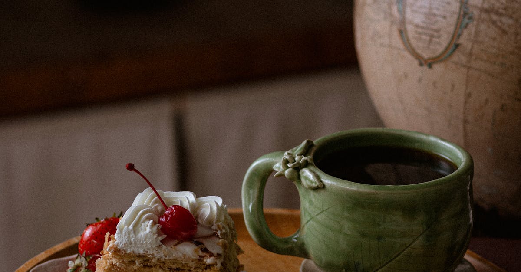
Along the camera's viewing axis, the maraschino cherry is 460 mm out.
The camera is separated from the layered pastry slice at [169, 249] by 460 mm.
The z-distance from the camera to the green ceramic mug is 428 mm.
